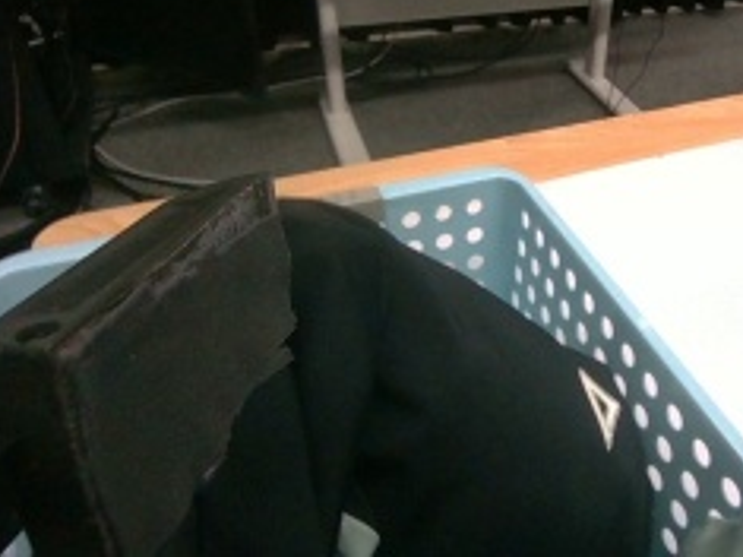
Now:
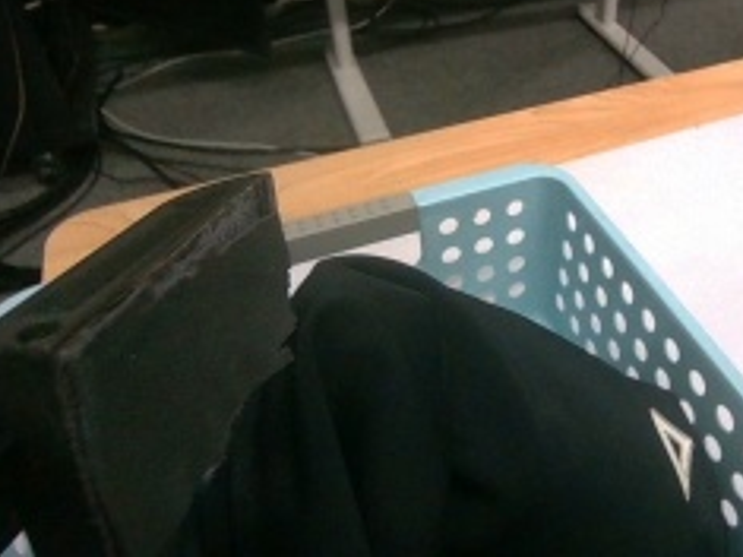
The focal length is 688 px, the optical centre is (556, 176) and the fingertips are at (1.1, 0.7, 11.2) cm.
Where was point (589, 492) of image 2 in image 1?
[509, 418]
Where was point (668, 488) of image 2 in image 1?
[589, 432]
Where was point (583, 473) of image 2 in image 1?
[504, 401]
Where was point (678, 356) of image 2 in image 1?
[612, 332]
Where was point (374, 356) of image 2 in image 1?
[316, 264]
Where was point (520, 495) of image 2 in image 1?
[441, 406]
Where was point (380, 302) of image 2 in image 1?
[326, 225]
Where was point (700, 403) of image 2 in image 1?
[630, 374]
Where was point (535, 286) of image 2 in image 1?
[494, 284]
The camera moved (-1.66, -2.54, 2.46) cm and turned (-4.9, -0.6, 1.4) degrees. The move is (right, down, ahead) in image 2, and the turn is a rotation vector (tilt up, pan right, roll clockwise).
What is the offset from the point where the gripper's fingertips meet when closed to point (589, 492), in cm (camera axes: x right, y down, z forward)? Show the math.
Match in image 1: (509, 418)
Lens distortion: small
With the camera's turn undone = (509, 418) rotated by (4.9, 0.6, -1.4) degrees = (522, 354)
Shift in y = 354 - 492 = -138 px
Pixels from centre = 354 - 176 = 178 px
Depth = (focal length * move down - pixels from centre * move ahead) / shift = (688 * (-2.54) - 178 * 2.46) / (-138) = (-1747.52 - 437.88) / (-138) = -2185.4 / (-138) = 15.8 cm
Right of the camera = (x - centre x) * depth / focal length = (589 - 556) * 15.8 / 688 = 0.8 cm
Down from the camera = (y - centre y) * depth / focal length = (492 - 176) * 15.8 / 688 = 7.3 cm
Offset = (right, down, depth) - fingertips = (0.8, 7.3, 15.8) - (1.1, 0.7, 11.2) = (-0.3, 6.6, 4.6) cm
Between the fingers? no
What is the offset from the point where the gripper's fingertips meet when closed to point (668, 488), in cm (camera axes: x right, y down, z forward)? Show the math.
Match in image 1: (589, 432)
Lens distortion: small
With the camera's turn undone = (589, 432) rotated by (4.9, 0.6, -1.4) degrees = (601, 366)
Shift in y = 366 - 488 = -122 px
Pixels from centre = 366 - 176 = 190 px
Depth = (focal length * move down - pixels from centre * move ahead) / shift = (688 * (-2.54) - 190 * 2.46) / (-122) = (-1747.52 - 467.4) / (-122) = -2214.92 / (-122) = 18.2 cm
Right of the camera = (x - centre x) * depth / focal length = (668 - 556) * 18.2 / 688 = 3.0 cm
Down from the camera = (y - centre y) * depth / focal length = (488 - 176) * 18.2 / 688 = 8.3 cm
Offset = (right, down, depth) - fingertips = (3.0, 8.3, 18.2) - (1.1, 0.7, 11.2) = (1.9, 7.6, 7.0) cm
Between the fingers? no
